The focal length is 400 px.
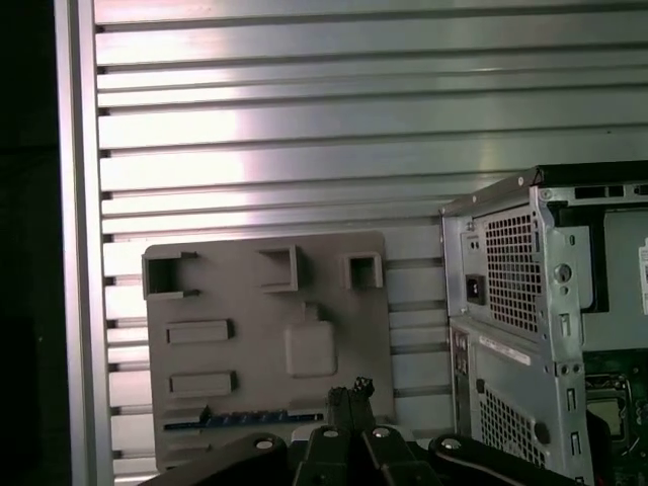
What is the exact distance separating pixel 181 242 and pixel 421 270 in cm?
22.3

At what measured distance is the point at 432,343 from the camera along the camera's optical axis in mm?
373

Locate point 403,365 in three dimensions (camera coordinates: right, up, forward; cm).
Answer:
(7.5, -10.8, 37.0)

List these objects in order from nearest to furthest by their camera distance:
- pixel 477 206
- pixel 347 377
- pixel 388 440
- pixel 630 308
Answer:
pixel 388 440 → pixel 630 308 → pixel 477 206 → pixel 347 377

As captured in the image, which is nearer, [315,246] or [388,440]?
[388,440]

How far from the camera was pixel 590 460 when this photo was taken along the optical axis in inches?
7.94

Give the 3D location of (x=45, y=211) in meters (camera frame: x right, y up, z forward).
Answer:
(-0.796, 0.107, 1.140)

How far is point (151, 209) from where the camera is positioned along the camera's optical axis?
1.216ft

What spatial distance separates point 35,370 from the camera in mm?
1130

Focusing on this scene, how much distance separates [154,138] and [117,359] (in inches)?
8.18

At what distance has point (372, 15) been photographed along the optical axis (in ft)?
1.24

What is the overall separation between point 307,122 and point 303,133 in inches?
0.44

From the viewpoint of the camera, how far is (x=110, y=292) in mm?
367

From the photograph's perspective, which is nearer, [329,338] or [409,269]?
[329,338]

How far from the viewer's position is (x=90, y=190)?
1.213ft

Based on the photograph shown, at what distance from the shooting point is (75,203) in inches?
14.52

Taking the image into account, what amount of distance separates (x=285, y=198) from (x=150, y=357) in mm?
188

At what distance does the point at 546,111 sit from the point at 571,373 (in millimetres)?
277

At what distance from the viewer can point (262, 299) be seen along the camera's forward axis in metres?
0.36

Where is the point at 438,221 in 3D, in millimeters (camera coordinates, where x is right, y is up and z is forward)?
(108, 25, 374)

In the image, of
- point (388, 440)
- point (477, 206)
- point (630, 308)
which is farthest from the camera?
point (477, 206)

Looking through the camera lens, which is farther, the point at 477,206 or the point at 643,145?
the point at 643,145

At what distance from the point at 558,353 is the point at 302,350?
13.4 centimetres
